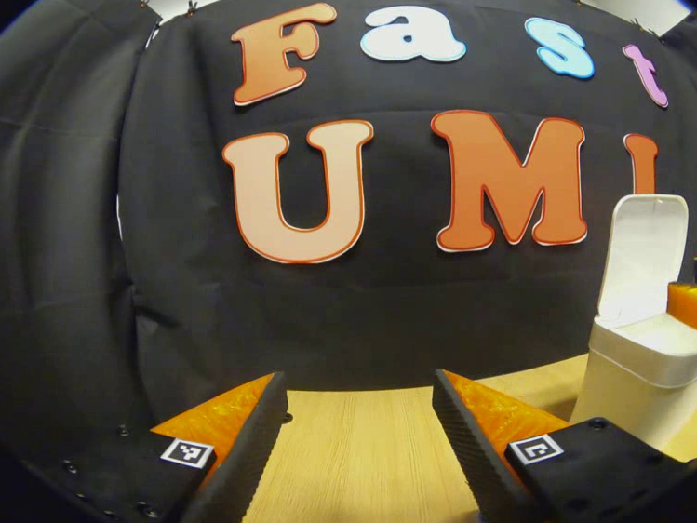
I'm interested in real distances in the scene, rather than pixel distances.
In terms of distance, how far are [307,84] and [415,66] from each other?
0.774 feet

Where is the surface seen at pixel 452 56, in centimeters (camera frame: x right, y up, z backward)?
(23.0, 51.5, -48.3)

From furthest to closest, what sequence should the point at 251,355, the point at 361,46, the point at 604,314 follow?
the point at 251,355
the point at 361,46
the point at 604,314

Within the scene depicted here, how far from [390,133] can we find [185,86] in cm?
53.2

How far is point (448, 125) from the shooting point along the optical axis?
1.681 ft

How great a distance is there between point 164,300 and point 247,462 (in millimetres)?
647

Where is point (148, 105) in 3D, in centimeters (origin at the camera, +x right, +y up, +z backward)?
(-51.5, 44.0, -53.1)

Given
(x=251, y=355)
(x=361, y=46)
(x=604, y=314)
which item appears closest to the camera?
(x=604, y=314)

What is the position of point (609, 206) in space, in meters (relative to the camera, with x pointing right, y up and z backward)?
(0.604, 0.136, -0.480)

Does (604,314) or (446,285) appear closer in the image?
(604,314)

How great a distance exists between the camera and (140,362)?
1.860 feet

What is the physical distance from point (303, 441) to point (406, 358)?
12.00 inches

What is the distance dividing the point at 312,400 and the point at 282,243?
1.365ft

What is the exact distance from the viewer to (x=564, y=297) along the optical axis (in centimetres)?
57.8

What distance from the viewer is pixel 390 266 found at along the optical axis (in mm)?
585

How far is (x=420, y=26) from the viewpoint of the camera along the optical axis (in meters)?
0.473

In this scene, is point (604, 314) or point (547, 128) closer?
point (604, 314)

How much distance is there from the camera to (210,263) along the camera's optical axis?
1.983 ft

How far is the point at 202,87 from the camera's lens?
0.552m

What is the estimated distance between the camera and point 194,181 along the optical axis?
1.883 feet

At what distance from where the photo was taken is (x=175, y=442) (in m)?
0.070

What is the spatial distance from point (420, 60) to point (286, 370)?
85.8 centimetres
